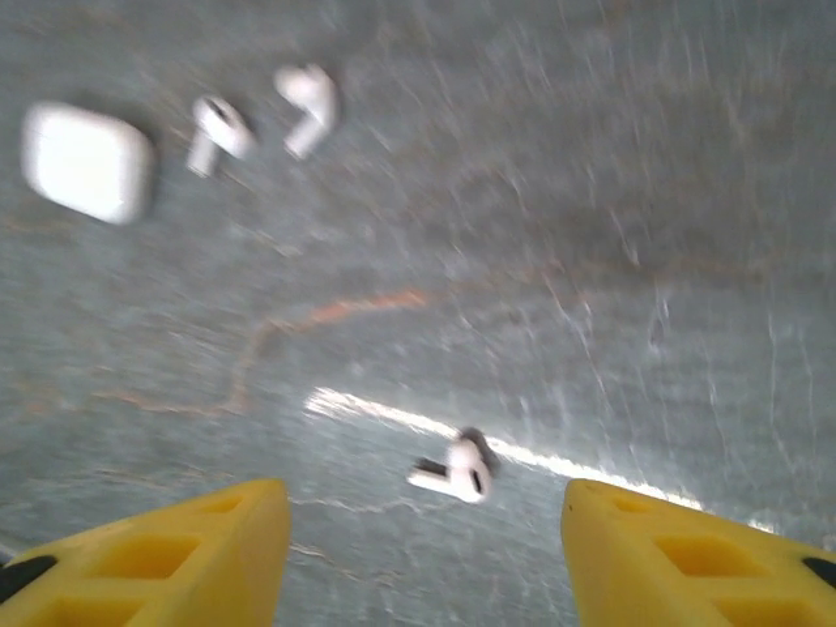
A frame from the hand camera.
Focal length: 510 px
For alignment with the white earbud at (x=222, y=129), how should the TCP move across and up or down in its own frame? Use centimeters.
Move 8.0 centimeters to the left and 4.8 centimeters up.
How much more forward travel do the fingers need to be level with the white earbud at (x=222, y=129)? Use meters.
0.144 meters from the fingertips.
